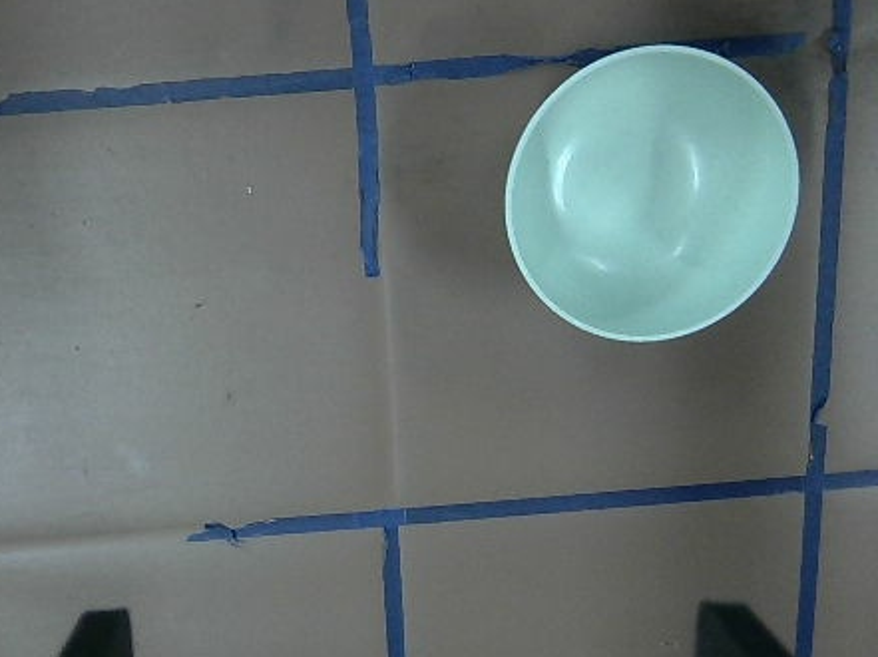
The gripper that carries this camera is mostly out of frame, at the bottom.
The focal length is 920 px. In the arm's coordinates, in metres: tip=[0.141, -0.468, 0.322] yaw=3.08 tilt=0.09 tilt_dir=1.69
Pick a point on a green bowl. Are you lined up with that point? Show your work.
Green bowl: pixel (652, 174)
Spot straight below the gripper: (355, 295)
Gap right in the image: about 0.150 m
Gap up in the image: about 0.060 m
Image right, in the arm's axes = (cos(yaw), sin(yaw)) = (cos(3.08), sin(3.08)) = (-0.998, 0.062)
Image up, in the arm's axes = (-sin(yaw), cos(yaw)) = (-0.062, -0.998)
Move = gap right * image right + gap up * image up = 0.150 * (-0.998, 0.062) + 0.060 * (-0.062, -0.998) = (-0.153, -0.051) m
Target = tip + move = (0.141, -0.468) + (-0.153, -0.051) = (-0.012, -0.519) m
Length of the move = sqrt((-0.153)^2 + (-0.051)^2) = 0.161 m
Lined up (within 0.02 m)? 0.161 >= 0.02, so no
